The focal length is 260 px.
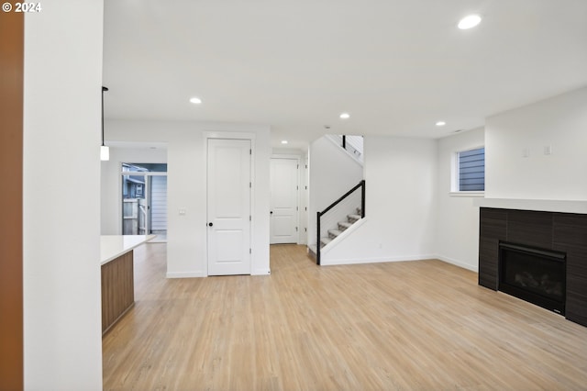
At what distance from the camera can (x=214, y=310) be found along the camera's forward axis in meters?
3.13

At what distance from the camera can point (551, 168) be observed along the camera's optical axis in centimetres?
330

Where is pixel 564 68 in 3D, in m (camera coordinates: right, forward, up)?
(2.66, 2.51, 1.25)

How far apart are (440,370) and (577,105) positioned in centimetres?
348

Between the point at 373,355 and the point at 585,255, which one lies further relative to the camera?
the point at 585,255

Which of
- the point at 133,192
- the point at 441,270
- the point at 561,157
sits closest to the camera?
the point at 561,157

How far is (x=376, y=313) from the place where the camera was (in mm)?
3057

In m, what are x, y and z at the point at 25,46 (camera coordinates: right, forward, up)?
(-0.67, 0.64, 0.37)

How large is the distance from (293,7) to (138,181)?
753 centimetres

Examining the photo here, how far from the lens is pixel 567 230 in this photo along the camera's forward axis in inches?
117

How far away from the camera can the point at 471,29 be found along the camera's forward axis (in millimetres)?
1907

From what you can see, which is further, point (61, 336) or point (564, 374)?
point (564, 374)

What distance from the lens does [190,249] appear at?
14.3ft

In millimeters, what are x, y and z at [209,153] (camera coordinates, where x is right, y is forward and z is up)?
(-1451, 4410, 721)

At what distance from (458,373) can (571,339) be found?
1.53 metres

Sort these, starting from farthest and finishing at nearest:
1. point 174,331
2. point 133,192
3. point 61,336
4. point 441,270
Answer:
1. point 133,192
2. point 441,270
3. point 174,331
4. point 61,336

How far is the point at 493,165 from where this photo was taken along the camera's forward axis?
13.3 ft

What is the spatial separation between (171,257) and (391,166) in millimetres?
4655

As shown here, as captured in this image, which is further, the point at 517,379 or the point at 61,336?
the point at 517,379

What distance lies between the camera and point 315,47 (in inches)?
83.7

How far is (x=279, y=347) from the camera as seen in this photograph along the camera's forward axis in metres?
2.38

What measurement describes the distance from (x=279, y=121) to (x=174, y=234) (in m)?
2.62

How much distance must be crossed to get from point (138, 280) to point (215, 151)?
2486mm
